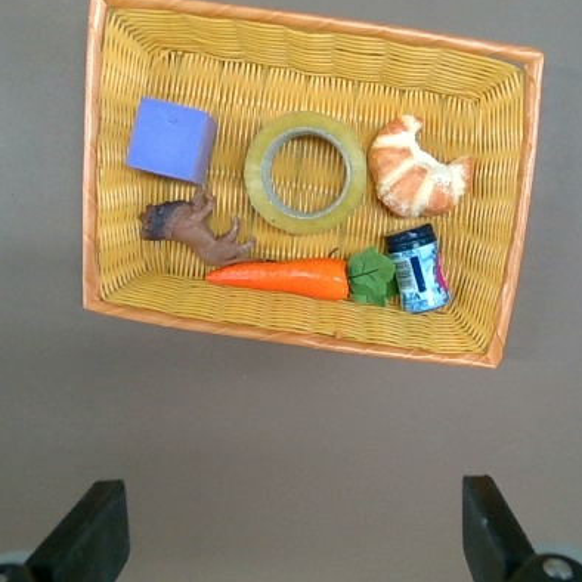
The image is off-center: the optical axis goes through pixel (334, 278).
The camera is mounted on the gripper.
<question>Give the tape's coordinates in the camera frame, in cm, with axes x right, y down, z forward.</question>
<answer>-3.5, -14.2, 52.8</answer>
